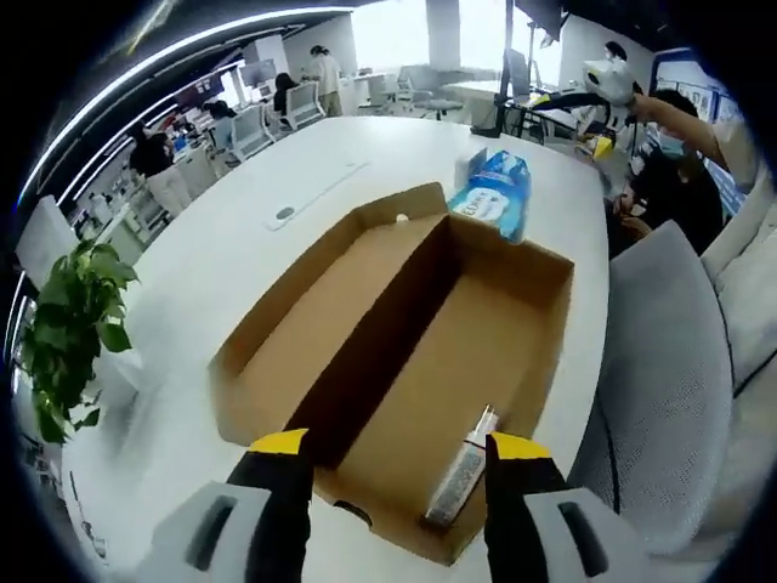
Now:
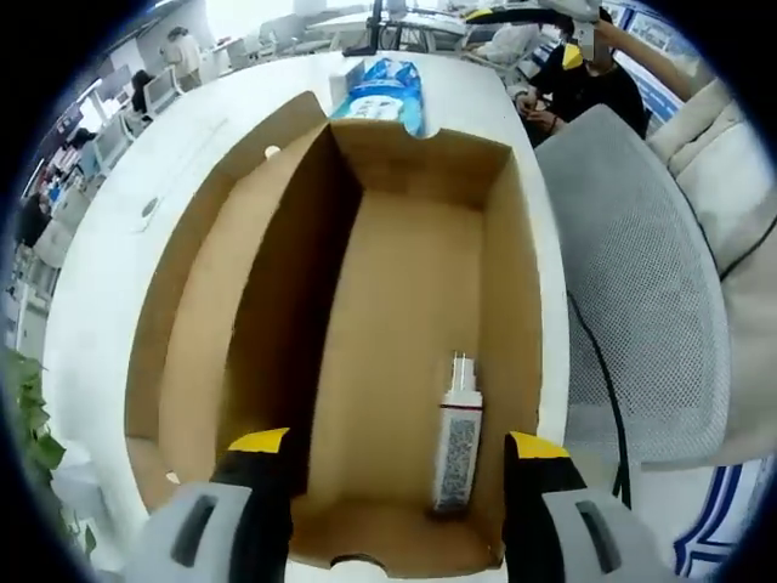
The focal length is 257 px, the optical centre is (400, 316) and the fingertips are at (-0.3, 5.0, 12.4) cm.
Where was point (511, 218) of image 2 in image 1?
[557, 320]
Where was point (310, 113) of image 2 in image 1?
[435, 201]
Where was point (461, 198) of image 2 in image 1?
[530, 296]
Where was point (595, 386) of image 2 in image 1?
[598, 474]
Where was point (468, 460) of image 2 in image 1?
[465, 486]
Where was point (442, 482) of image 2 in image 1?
[439, 496]
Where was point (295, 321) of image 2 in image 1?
[384, 351]
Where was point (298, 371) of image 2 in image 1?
[370, 386]
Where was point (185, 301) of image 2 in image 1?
[306, 298]
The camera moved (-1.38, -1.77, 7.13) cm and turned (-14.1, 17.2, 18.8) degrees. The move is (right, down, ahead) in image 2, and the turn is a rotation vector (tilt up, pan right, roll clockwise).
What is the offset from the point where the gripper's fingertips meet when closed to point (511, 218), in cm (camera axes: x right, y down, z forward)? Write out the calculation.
In image 1: (557, 320)
Lens distortion: too large to triangulate
Depth by eye ≈ 16.6 cm
Right of the camera ≈ 8.2 cm
Down from the camera ≈ -7.3 cm
Offset = (right, down, depth) - fingertips = (8.2, -7.3, 16.6) - (-0.3, 5.0, 12.4) = (8.5, -12.3, 4.2) cm
Between the fingers? no
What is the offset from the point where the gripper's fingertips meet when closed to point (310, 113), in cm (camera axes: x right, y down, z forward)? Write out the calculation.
In image 1: (435, 201)
Lens distortion: too large to triangulate
Depth by eye ≈ 15.3 cm
Right of the camera ≈ -7.5 cm
Down from the camera ≈ -16.9 cm
Offset = (right, down, depth) - fingertips = (-7.5, -16.9, 15.3) - (-0.3, 5.0, 12.4) = (-7.2, -21.9, 2.9) cm
Between the fingers? no
